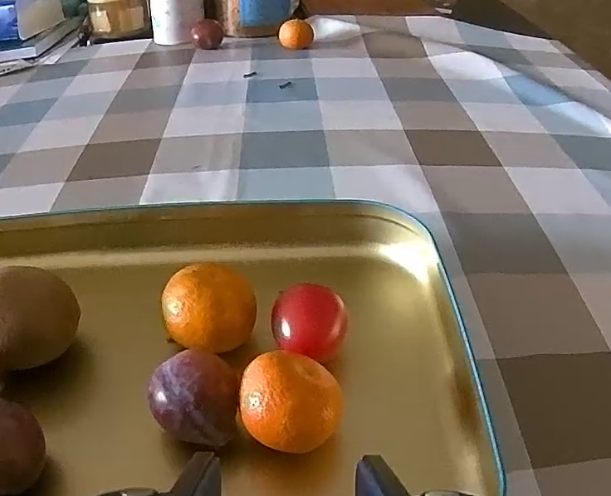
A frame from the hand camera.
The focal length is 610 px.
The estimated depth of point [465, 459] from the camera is 8.9in.
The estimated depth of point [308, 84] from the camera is 22.5in.
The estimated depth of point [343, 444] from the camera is 9.3in.
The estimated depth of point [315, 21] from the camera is 28.1in.
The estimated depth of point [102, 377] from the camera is 10.4in.
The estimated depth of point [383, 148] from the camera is 17.9in.
